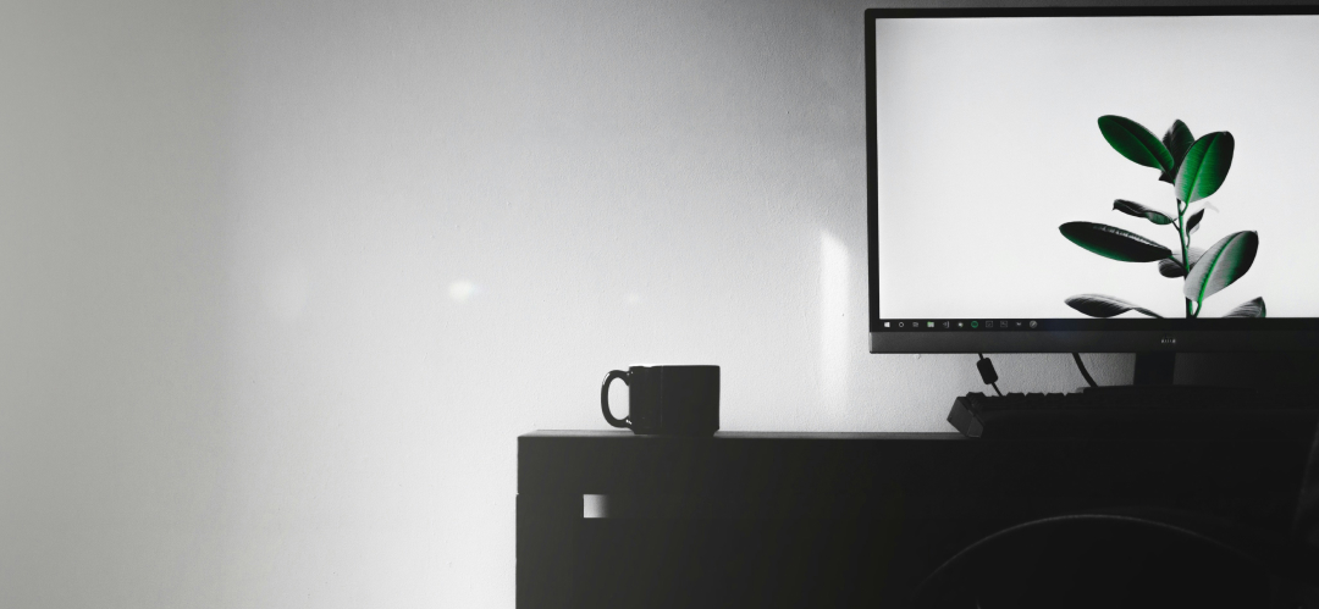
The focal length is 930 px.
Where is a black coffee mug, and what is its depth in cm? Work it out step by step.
Location: (666, 399)
Edge pixels: (600, 398), (718, 400)
Apparent size = √((718 - 600)² + (400 - 398)²) = 118 px
True size ≈ 11.8 cm
Depth = focal length · true size / apparent size = 930 · 11.8 / 118 = 93.0 cm
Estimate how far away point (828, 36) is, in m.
1.178
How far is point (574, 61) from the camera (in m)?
1.188
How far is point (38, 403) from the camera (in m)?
1.191
